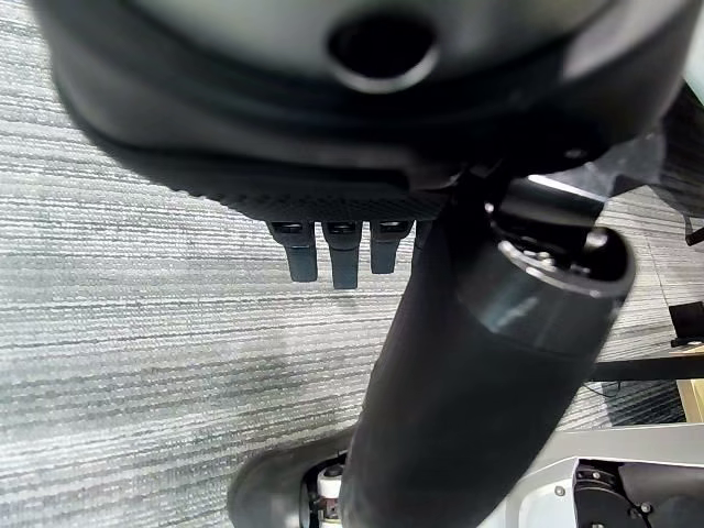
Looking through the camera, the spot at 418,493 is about 7.5 centimeters away.
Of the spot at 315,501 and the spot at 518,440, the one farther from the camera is the spot at 315,501.
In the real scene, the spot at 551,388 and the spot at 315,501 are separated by 18.9 centimeters, point to point.
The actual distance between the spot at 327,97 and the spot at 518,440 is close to 6.7 centimeters.
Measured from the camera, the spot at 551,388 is 5.7 centimeters away.
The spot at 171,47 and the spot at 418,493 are 9.1 centimeters apart.
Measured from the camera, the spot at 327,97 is 4.6 centimeters away.
